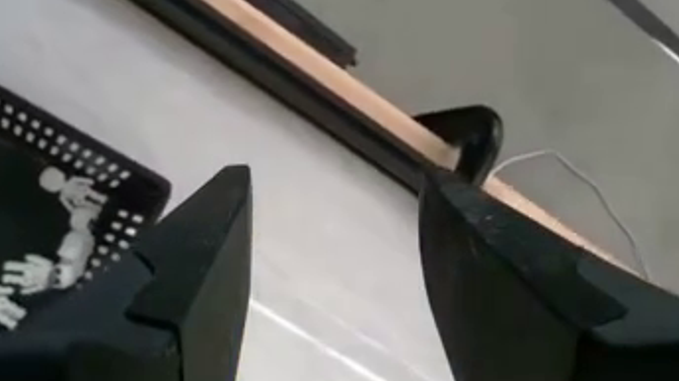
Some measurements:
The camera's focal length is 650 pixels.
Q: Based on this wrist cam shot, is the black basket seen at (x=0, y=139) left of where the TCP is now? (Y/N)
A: Y
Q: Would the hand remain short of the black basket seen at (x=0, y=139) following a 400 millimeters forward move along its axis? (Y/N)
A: N
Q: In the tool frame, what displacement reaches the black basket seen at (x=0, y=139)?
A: left: 159 millimeters, then down: 81 millimeters, then forward: 206 millimeters
